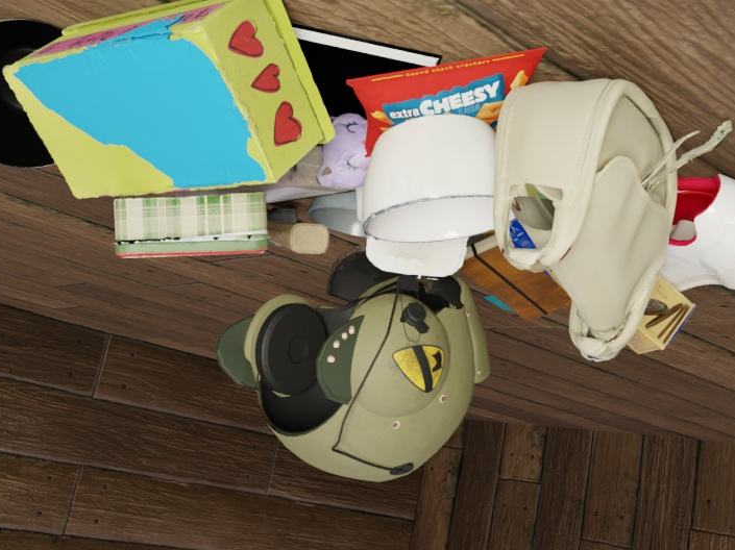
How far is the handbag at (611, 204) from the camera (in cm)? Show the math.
Opposite edges: (721, 123), (610, 359)
Real size ≈ 18.0 cm
Size in the image = √((721 − 610)² + (359 − 123)²) = 261 px
Focal length ≈ 960 px
Distance = focal length × real size / size in the image = 960 × 18.0 / 261 = 66.2 cm
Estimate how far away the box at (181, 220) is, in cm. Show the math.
Opposite edges: (114, 229), (267, 222)
Real size ≈ 12.8 cm
Size in the image = √((267 − 114)² + (229 − 222)²) = 153 px
Distance = focal length × real size / size in the image = 960 × 12.8 / 153 = 80.3 cm
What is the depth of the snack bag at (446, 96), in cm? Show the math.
Opposite edges: (355, 96), (545, 49)
Real size ≈ 14.1 cm
Size in the image = √((545 − 355)² + (96 − 49)²) = 196 px
Distance = focal length × real size / size in the image = 960 × 14.1 / 196 = 69.1 cm
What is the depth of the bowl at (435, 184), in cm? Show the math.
Opposite edges: (360, 188), (494, 187)
Real size ≈ 9.5 cm
Size in the image = √((494 − 360)² + (188 − 187)²) = 134 px
Distance = focal length × real size / size in the image = 960 × 9.5 / 134 = 68.1 cm
